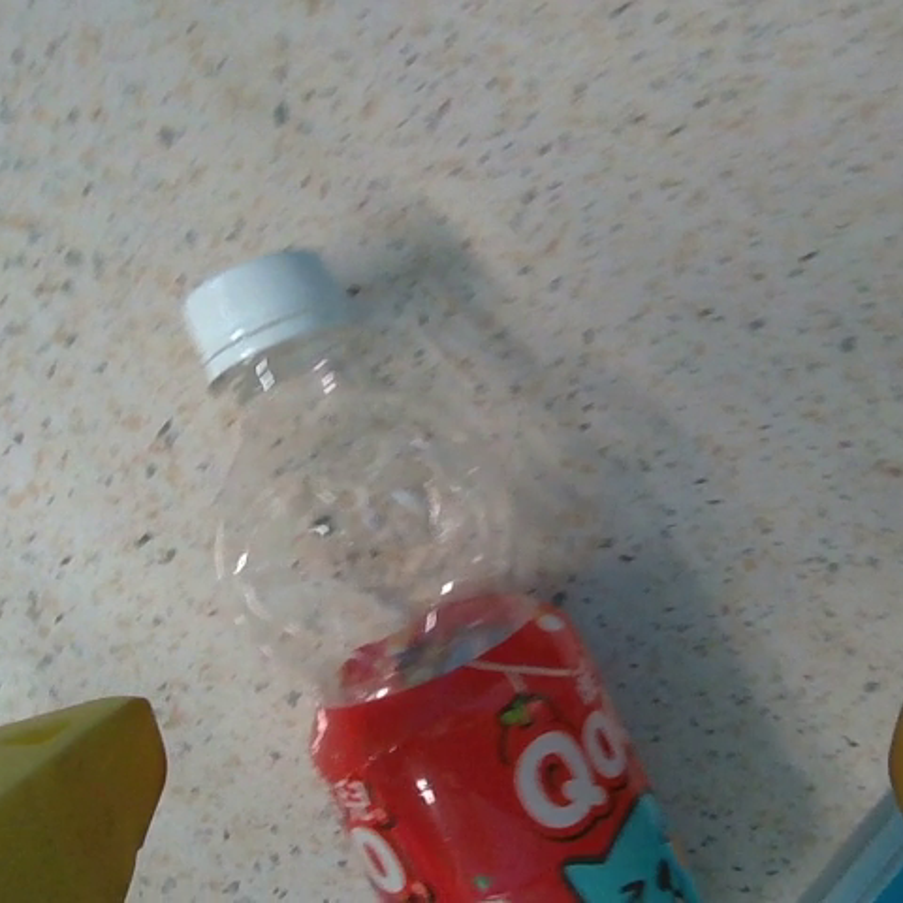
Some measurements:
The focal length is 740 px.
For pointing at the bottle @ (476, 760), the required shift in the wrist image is down.
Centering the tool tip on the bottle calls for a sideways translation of 0.9cm to the left.
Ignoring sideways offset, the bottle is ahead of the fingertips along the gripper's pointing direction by 3.3cm.
